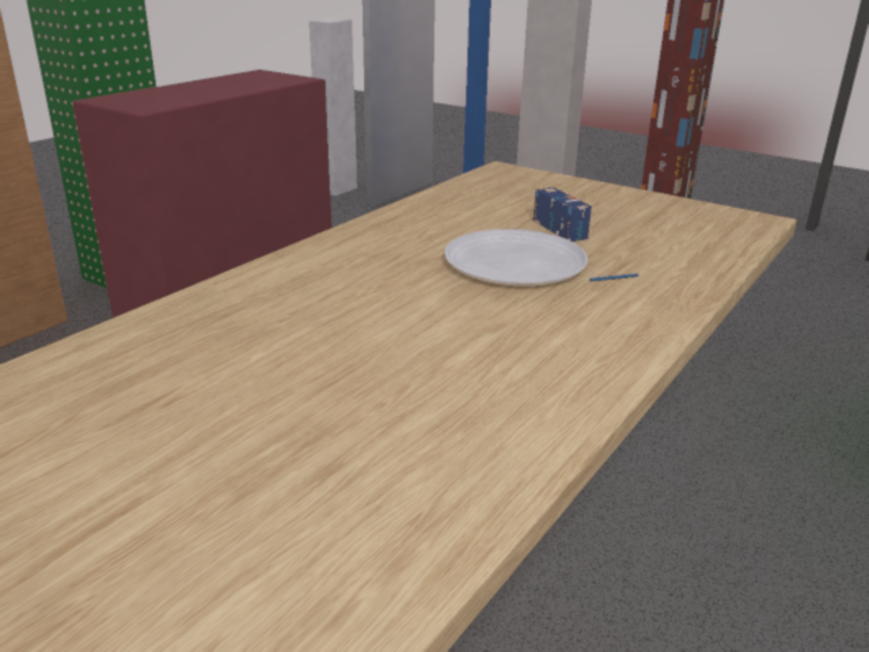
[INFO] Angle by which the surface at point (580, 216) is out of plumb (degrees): 0°
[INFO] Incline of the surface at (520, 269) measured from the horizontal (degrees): 0°
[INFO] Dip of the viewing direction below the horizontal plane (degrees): 27°
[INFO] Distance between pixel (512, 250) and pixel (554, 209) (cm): 11.4 cm
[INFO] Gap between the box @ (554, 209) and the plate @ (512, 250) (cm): 2.5 cm
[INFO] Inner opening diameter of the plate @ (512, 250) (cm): 18.8 cm
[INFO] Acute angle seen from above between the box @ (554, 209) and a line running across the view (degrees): 65°
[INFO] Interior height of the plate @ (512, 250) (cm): 1.2 cm
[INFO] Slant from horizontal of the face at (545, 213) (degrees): 90°
